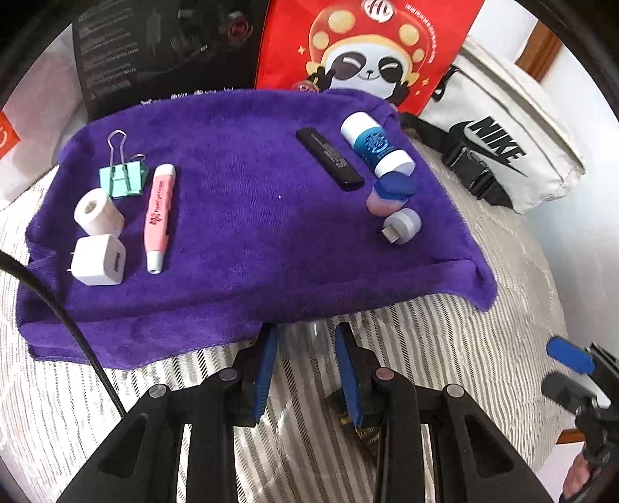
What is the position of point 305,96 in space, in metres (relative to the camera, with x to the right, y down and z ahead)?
(0.000, -0.172, 0.192)

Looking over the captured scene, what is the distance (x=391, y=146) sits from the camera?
0.575ft

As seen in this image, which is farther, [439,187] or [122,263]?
[439,187]

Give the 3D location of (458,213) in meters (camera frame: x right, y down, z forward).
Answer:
(0.127, -0.046, 0.164)

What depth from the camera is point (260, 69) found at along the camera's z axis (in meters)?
0.18

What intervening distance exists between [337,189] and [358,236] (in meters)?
0.05

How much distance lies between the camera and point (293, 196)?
17.2 cm

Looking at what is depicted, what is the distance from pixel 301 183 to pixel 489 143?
0.966ft

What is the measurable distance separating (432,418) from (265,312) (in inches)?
3.18

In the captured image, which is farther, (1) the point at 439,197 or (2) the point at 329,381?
(1) the point at 439,197

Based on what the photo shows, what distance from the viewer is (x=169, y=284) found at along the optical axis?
0.13m

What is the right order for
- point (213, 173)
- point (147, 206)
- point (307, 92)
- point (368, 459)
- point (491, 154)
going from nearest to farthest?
point (368, 459) < point (147, 206) < point (213, 173) < point (307, 92) < point (491, 154)

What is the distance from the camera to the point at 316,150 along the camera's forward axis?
7.43 inches

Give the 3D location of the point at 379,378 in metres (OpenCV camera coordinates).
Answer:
(0.026, 0.039, 0.074)

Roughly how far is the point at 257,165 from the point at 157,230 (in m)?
0.10

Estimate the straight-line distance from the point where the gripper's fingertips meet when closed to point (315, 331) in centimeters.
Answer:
1.2

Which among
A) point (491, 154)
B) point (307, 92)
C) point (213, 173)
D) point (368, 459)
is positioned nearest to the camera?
point (368, 459)

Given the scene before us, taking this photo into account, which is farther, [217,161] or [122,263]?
[217,161]

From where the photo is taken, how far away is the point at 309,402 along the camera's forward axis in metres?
0.12

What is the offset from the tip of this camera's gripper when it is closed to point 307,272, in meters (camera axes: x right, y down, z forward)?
(0.001, -0.033, 0.019)

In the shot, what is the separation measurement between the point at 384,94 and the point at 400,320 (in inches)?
10.45

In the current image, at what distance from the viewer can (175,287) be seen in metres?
0.13

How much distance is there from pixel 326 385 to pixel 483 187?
0.30m

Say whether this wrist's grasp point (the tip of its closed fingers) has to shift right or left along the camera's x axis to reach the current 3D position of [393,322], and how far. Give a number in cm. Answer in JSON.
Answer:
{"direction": "right", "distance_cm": 6.1}

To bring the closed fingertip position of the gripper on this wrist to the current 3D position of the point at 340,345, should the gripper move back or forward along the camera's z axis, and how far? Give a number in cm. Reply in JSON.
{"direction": "back", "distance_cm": 2.5}

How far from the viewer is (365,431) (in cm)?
11.1

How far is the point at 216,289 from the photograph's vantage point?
0.13 m
